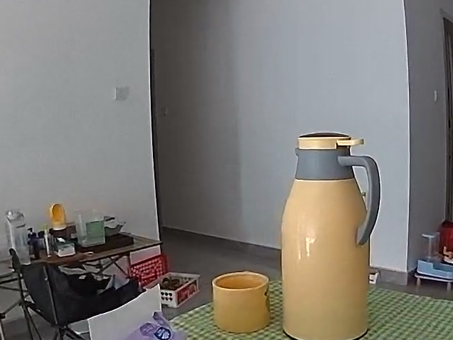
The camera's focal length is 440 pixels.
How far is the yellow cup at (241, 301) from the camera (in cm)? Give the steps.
Real size ≈ 9.1 cm
Endpoints: (213, 303), (269, 301)
Size in the image = √((269 - 213)² + (303 - 301)²) = 56 px
Distance = focal length × real size / size in the image = 440 × 9.1 / 56 = 71.5 cm
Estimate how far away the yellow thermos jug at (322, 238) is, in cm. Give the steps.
Real size ≈ 13.0 cm
Endpoints: (281, 235), (369, 243)
Size in the image = √((369 - 281)² + (243 - 235)²) = 88 px
Distance = focal length × real size / size in the image = 440 × 13.0 / 88 = 65.0 cm
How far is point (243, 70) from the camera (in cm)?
365.8
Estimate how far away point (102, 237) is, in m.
2.29
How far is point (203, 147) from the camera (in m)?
4.10
